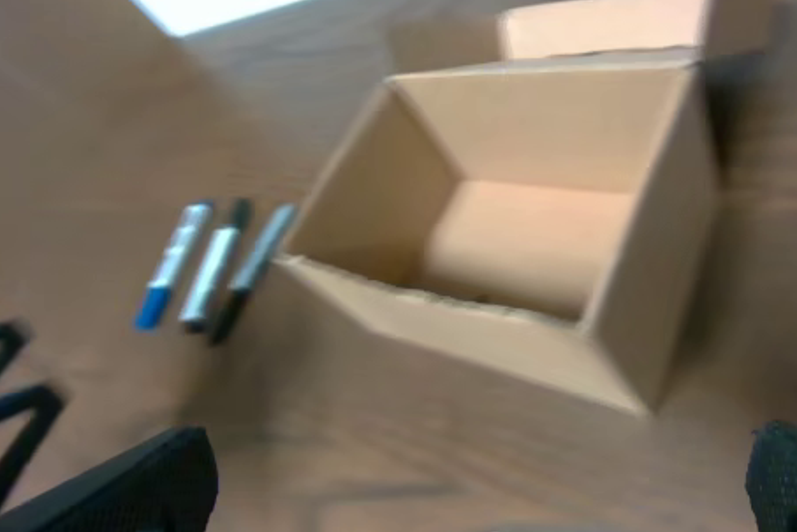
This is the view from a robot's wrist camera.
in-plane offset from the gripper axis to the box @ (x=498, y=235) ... 14 mm right, 75 mm down
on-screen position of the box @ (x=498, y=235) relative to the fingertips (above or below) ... above
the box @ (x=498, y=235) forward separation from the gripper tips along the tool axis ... 282 mm
